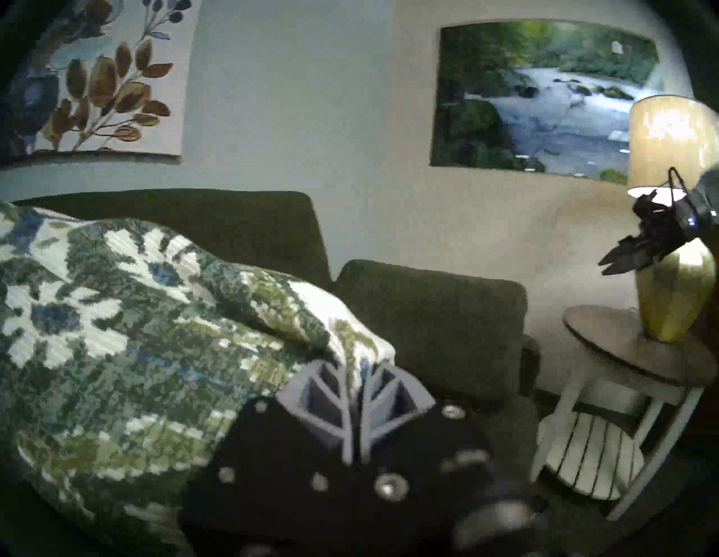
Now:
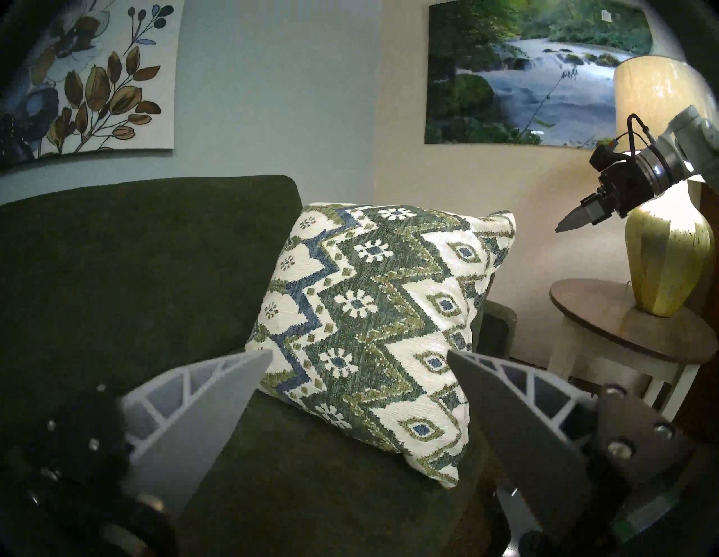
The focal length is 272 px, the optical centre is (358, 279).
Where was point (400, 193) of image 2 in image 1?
[402, 213]
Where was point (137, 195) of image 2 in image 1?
[147, 206]
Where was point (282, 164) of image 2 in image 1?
[287, 179]
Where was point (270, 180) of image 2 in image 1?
[286, 197]
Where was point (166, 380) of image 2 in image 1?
on the gripper
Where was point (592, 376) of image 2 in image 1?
[590, 399]
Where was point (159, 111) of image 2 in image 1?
[167, 113]
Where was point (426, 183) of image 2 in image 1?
[430, 204]
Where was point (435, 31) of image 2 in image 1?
[446, 53]
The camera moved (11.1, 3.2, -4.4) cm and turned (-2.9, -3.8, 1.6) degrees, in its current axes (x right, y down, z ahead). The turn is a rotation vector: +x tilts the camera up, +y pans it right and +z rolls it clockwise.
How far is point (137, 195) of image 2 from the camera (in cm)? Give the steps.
In image 1: (147, 206)
Lens distortion: too large to triangulate
Depth by eye ≈ 52.2 cm
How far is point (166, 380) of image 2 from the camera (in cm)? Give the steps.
In image 1: it moves with the camera, so can't triangulate
Depth by eye ≈ 7.2 cm
